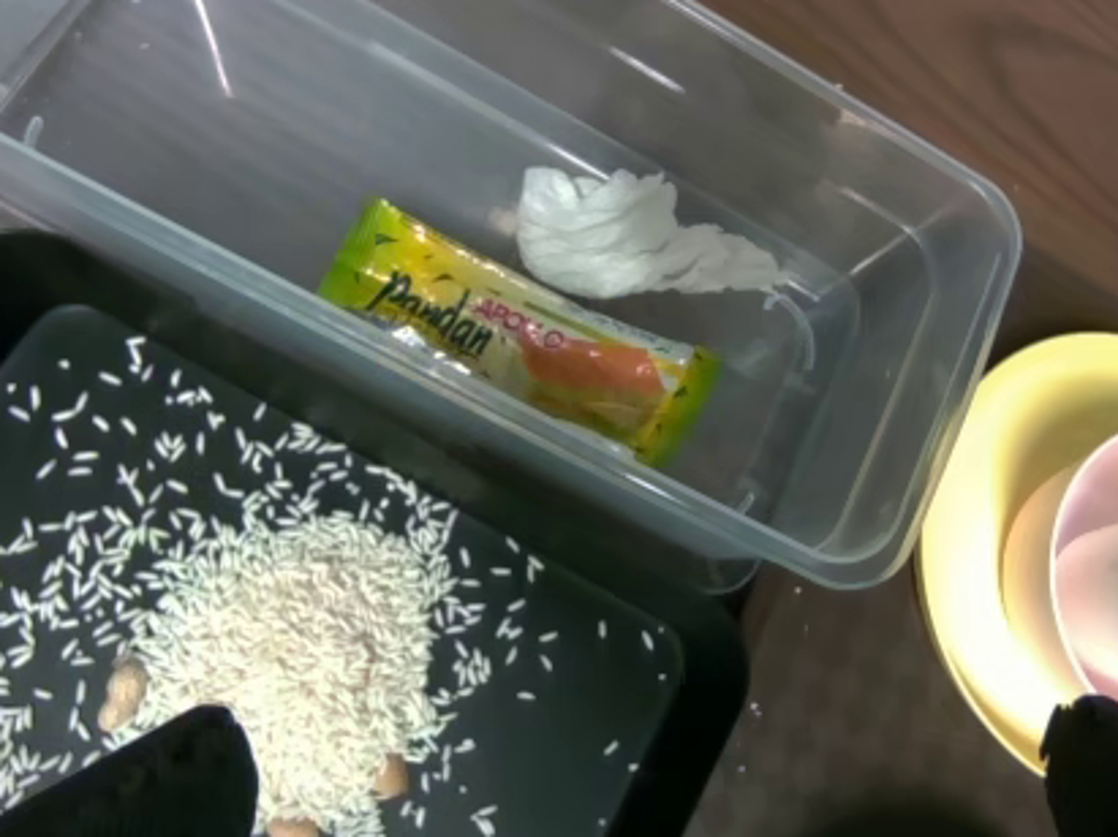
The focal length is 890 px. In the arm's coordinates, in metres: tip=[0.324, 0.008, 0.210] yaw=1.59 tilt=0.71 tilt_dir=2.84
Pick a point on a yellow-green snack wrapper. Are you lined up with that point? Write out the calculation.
Yellow-green snack wrapper: pixel (616, 379)
Where the gripper would land if lowered straight down: (474, 664)
Offset right in the picture ≈ 0.043 m
Offset up in the picture ≈ 0.098 m
Picture right, in the arm's axes = (cos(yaw), sin(yaw)) = (cos(1.59), sin(1.59)) = (-0.019, 1.000)
Picture up, in the arm's axes = (-sin(yaw), cos(yaw)) = (-1.000, -0.019)
Move = offset right * picture right + offset up * picture up = 0.043 * (-0.019, 1.000) + 0.098 * (-1.000, -0.019) = (-0.099, 0.041) m
Goal = tip + move = (0.324, 0.008) + (-0.099, 0.041) = (0.225, 0.049) m
Distance to move = sqrt((-0.099)^2 + 0.041^2) = 0.107 m
Lined up (within 0.02 m)? 0.107 >= 0.02, so no
